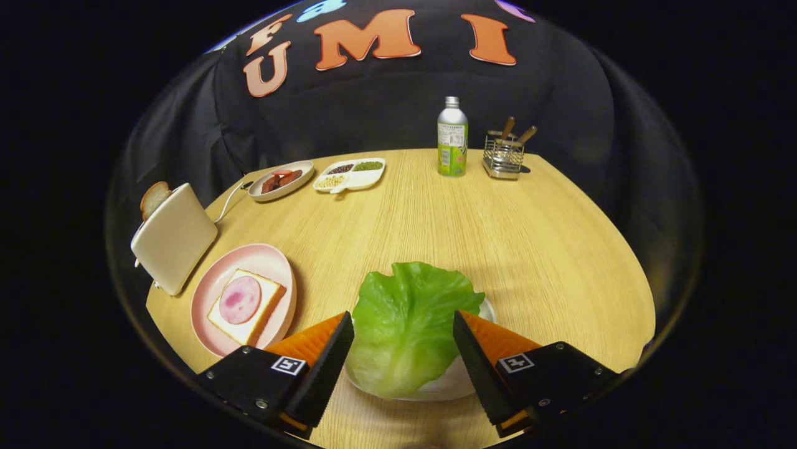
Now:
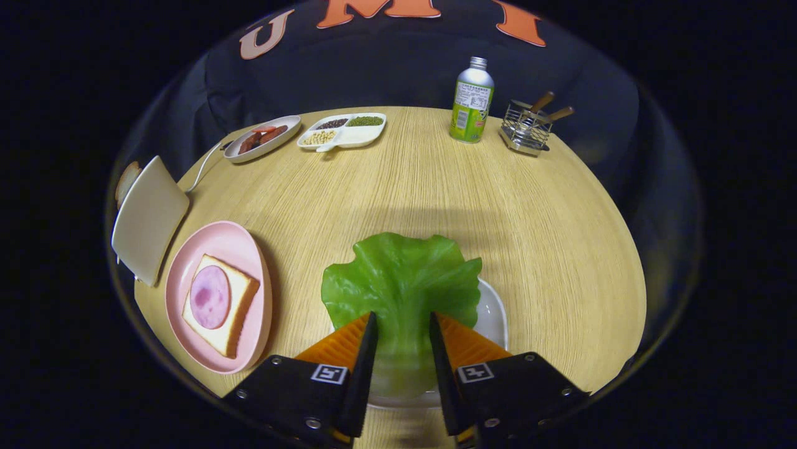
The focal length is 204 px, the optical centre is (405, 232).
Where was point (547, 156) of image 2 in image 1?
[527, 177]
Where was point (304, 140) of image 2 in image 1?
[318, 184]
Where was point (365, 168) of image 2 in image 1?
[370, 205]
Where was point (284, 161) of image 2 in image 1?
[303, 201]
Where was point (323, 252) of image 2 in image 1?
[338, 266]
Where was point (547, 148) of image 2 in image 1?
[526, 170]
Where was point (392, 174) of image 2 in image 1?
[391, 209]
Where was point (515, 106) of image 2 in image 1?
[490, 136]
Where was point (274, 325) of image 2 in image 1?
[294, 322]
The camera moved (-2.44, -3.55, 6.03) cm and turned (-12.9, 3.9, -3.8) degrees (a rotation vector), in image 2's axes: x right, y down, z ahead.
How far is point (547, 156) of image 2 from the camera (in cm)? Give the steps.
In image 1: (527, 177)
Lens distortion: too large to triangulate
Estimated depth ~ 32.9 cm
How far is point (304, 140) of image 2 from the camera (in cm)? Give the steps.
In image 1: (318, 184)
Lens distortion: too large to triangulate
Estimated depth ~ 32.0 cm
